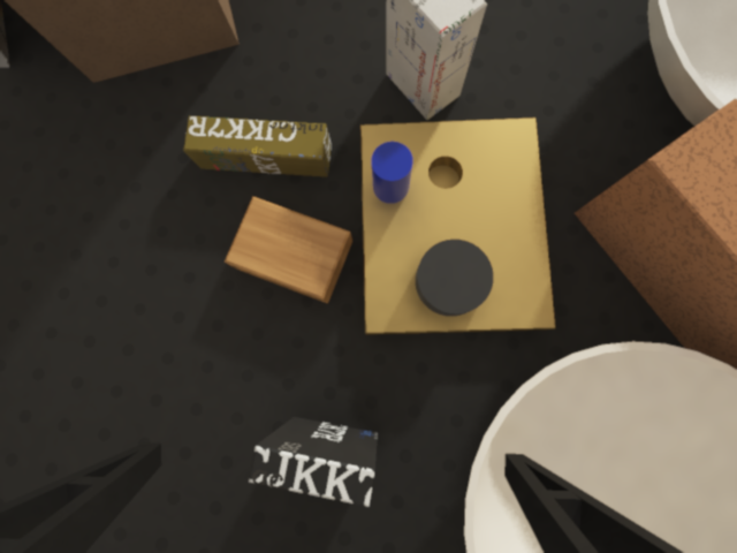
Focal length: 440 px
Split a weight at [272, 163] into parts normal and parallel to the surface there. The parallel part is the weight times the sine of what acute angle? 90°
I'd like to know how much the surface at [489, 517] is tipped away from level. 53°
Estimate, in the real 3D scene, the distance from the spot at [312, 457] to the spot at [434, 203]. 0.12 m
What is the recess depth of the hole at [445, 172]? 0.01 m
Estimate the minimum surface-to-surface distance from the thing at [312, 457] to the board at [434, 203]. 0.04 m
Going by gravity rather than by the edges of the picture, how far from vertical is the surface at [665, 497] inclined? 88°
